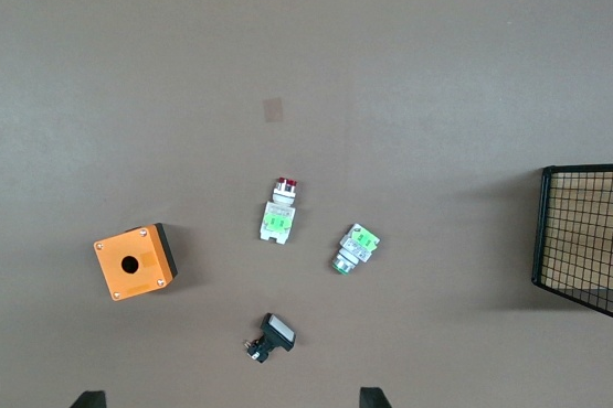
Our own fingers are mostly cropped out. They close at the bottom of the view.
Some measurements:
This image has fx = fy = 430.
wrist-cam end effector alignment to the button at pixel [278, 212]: 3.0 centimetres right, then 6.1 centimetres up
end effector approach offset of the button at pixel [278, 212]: 38.2 centimetres
